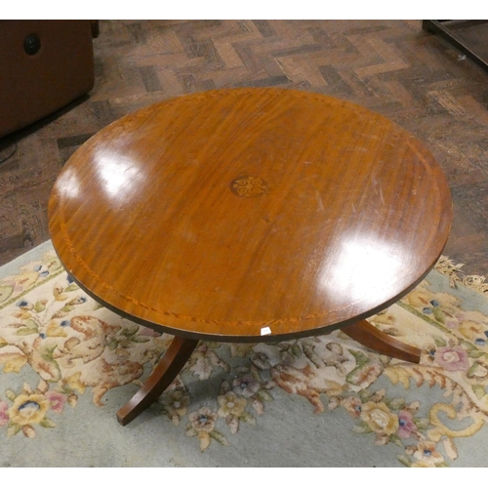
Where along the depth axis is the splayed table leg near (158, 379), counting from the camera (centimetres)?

The camera is separated from the splayed table leg near (158, 379) by 223 cm.

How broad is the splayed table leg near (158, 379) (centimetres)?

The estimated width of the splayed table leg near (158, 379) is 5 cm.

